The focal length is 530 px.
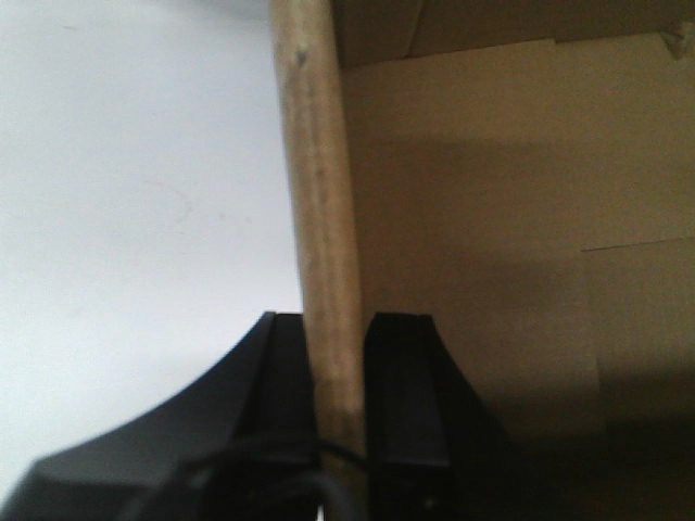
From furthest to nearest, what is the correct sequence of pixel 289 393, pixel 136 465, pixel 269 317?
1. pixel 269 317
2. pixel 289 393
3. pixel 136 465

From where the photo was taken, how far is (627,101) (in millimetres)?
321

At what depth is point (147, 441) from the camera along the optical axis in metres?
0.066

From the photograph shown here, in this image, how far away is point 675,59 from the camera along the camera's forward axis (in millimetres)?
329

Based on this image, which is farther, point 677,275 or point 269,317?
point 677,275

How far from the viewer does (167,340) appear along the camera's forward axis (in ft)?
1.212

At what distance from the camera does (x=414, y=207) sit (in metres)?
0.301

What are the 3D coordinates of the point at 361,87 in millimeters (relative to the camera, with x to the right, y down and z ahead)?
(15, -86, 312)

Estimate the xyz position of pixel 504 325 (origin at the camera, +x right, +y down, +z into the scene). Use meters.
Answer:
(0.093, 0.049, 0.296)

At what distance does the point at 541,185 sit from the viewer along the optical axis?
12.01 inches

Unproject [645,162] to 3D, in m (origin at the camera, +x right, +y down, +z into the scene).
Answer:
(0.179, -0.043, 0.314)

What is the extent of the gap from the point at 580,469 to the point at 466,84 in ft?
0.733

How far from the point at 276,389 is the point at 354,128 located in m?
0.236

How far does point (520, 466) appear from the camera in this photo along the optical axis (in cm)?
6.9

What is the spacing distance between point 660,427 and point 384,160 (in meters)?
0.211

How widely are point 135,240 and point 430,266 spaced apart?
21.4 cm

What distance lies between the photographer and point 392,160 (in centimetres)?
30.6

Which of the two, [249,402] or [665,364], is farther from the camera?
[665,364]

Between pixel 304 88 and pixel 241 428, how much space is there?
0.048 m

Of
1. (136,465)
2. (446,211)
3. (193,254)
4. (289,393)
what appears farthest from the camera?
(193,254)

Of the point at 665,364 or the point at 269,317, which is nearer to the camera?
the point at 269,317

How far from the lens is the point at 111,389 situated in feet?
1.176

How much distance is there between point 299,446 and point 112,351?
32.7 cm
